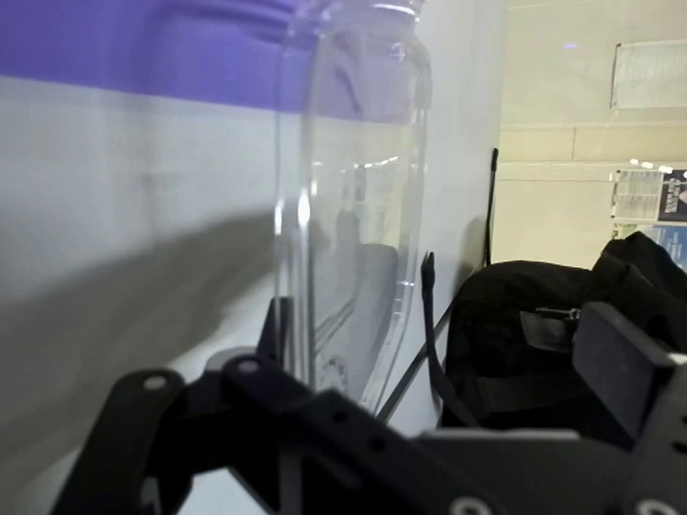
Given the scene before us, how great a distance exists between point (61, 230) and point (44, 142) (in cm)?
1.9

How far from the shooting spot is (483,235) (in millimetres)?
846

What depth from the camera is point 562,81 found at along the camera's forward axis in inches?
185.40

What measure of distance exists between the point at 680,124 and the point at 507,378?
4904 millimetres

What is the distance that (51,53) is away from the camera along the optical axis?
10.8 centimetres

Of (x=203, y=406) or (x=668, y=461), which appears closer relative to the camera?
(x=668, y=461)

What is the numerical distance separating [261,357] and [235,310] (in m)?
0.068

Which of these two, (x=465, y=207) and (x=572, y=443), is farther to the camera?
(x=465, y=207)

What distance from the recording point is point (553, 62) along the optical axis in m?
4.697

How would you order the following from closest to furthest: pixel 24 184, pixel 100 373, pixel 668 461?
pixel 668 461 < pixel 24 184 < pixel 100 373

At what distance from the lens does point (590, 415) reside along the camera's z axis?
531 mm

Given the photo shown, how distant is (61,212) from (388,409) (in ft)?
1.035

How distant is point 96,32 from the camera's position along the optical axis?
0.118 meters

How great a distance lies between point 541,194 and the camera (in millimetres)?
4947

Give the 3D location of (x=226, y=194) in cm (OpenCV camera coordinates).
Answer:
(-3.8, -2.1, 17.1)

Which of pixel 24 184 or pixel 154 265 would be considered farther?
pixel 154 265

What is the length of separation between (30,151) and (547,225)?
5.262 m

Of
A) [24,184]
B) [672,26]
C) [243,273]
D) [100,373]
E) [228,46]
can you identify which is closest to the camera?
[24,184]

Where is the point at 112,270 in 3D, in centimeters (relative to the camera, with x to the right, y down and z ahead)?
(-5.7, 0.3, 12.9)

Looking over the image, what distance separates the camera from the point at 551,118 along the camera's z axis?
4.798 m

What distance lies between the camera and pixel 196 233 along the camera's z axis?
0.159 meters

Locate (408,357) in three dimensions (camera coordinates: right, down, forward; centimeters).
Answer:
(5.3, 8.3, 43.4)

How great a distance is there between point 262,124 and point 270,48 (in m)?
0.027
